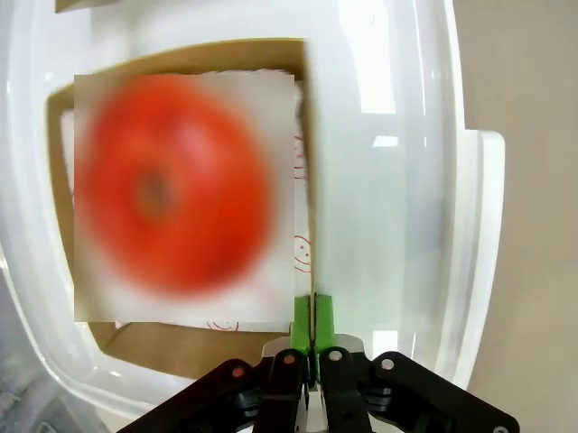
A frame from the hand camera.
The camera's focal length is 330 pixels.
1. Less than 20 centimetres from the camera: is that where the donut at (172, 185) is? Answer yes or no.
yes
